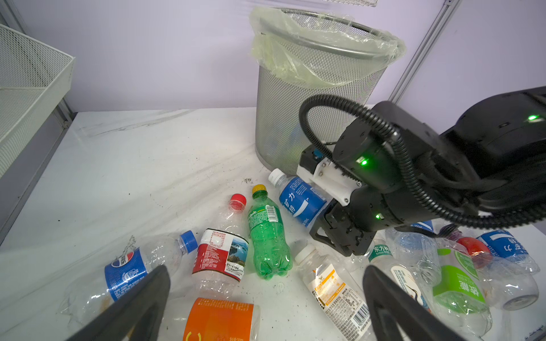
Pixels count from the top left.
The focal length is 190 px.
Reading the picture as a north-up map, is the blue-label bottle at pixel [298, 200] further north than the orange-label bottle at pixel [218, 319]? Answer in JSON.
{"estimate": "yes"}

Reading the photo row by row from the top, which of the orange-label bottle at pixel [218, 319] or the blue-label bottle at pixel [298, 200] would you reach first? Answer in JSON.
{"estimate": "the blue-label bottle"}

Leaving out the nearer of the blue-label bottle at pixel [298, 200] and the orange-label bottle at pixel [218, 319] to the camera, is the blue-label bottle at pixel [298, 200] the one left? Answer in JSON.
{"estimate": "yes"}

Would a small move of the gripper to the camera's right take it farther from the orange-label bottle at pixel [218, 319]? Answer in JSON.
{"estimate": "yes"}

